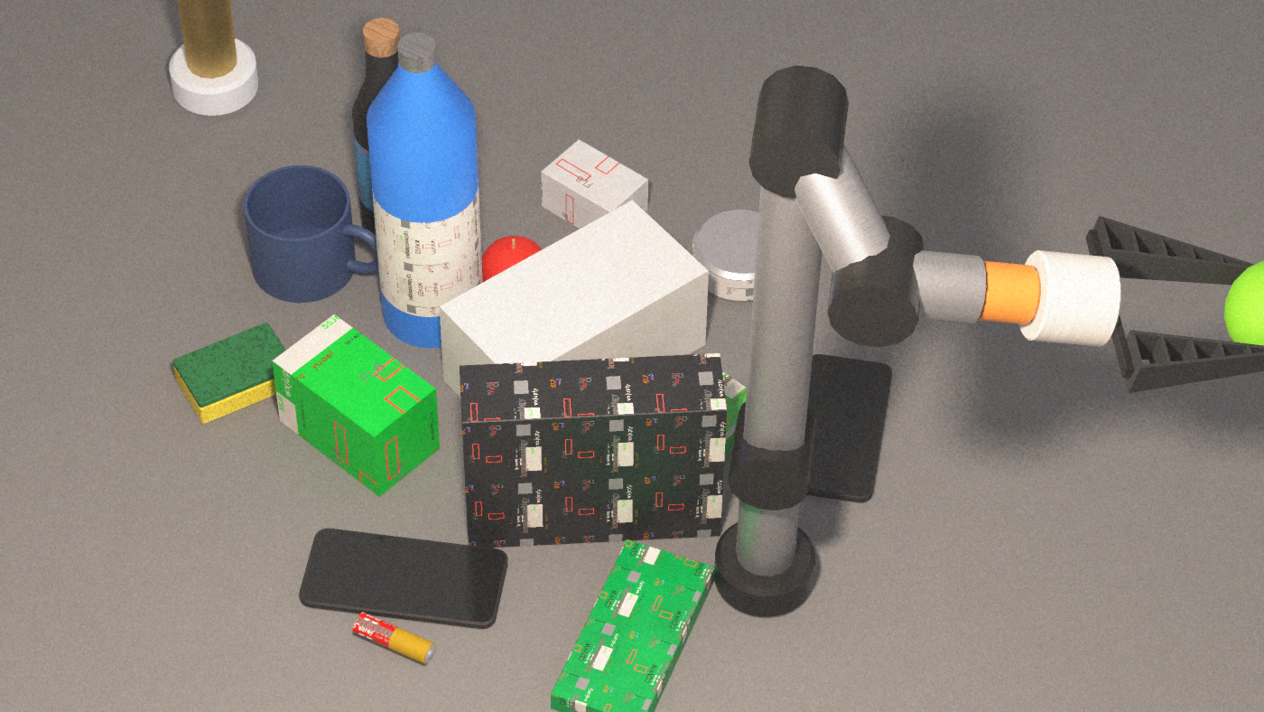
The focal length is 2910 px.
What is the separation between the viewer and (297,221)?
101.42 inches

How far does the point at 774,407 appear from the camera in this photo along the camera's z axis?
84.14 inches

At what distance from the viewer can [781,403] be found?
7.002 feet

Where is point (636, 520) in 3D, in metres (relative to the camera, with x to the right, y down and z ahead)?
(0.004, 0.133, 2.339)

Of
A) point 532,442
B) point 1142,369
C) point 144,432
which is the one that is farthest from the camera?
point 144,432

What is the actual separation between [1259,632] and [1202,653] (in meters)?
0.052

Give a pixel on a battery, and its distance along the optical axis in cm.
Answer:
[394, 638], 227.2 cm

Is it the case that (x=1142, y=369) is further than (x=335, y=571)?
No

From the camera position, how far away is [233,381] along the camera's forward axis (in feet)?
7.974

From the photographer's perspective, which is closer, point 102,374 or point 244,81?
point 102,374

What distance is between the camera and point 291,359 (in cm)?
238.0

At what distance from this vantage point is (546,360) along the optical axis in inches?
92.90

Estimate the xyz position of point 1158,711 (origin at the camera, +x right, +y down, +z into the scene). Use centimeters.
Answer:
(40.9, 27.6, 225.4)

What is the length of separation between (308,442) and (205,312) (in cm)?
17.7

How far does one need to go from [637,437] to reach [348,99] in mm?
592

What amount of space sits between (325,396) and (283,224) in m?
0.271

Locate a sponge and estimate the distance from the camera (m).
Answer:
(229, 372), 2.437 m

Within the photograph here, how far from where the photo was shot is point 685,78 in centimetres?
271.8

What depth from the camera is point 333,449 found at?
7.857ft
